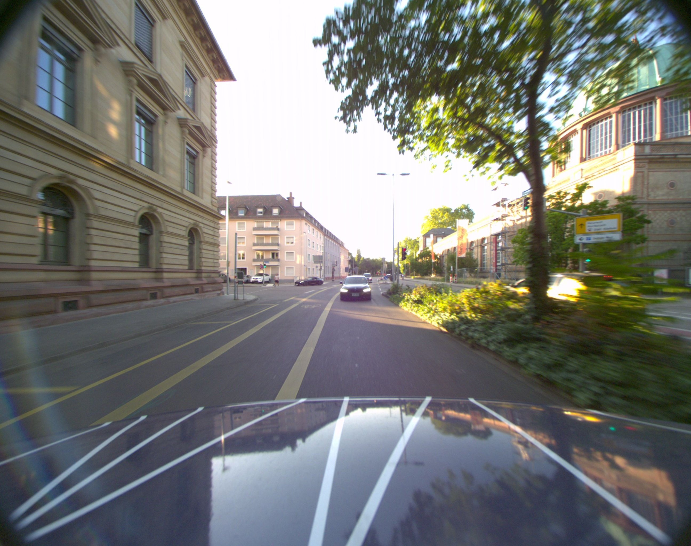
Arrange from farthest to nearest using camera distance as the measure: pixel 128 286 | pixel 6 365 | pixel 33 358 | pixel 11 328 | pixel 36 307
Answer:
pixel 128 286
pixel 36 307
pixel 11 328
pixel 33 358
pixel 6 365

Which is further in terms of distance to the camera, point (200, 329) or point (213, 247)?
point (213, 247)

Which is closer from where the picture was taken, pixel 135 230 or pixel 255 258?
pixel 135 230

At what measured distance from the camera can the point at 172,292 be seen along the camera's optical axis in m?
12.2

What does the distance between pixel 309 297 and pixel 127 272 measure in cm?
1008

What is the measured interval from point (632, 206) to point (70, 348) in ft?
97.7

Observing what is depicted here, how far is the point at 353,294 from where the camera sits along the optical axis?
14.0 meters

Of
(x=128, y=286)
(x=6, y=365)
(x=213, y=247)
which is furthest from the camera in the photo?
(x=213, y=247)

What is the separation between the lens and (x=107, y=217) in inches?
353

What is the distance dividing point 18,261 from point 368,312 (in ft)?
35.2

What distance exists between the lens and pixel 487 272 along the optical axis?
131 feet

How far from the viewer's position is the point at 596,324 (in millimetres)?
3581

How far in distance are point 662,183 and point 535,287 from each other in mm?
24012

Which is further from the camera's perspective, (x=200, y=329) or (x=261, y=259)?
(x=261, y=259)

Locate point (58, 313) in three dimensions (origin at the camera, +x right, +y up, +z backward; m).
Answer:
(-8.69, -1.13, -7.31)

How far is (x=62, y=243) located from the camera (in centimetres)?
809

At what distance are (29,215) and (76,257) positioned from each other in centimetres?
194

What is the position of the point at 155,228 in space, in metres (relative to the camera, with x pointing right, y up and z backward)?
(-9.21, 2.25, -11.69)

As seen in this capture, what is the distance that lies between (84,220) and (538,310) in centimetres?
1317

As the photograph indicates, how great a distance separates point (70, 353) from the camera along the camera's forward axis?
534 cm

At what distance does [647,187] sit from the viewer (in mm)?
17268

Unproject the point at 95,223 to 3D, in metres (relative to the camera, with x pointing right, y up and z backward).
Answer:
(-8.88, 1.86, -8.56)

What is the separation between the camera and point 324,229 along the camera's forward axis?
198ft
